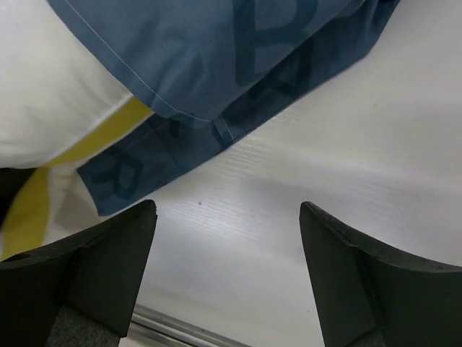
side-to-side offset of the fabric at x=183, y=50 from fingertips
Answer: 20 millimetres to the left
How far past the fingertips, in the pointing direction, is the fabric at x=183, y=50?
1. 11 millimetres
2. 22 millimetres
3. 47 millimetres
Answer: 3
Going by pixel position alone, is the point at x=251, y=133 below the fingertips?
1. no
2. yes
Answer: 1
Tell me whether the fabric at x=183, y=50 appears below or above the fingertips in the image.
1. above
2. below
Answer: 1
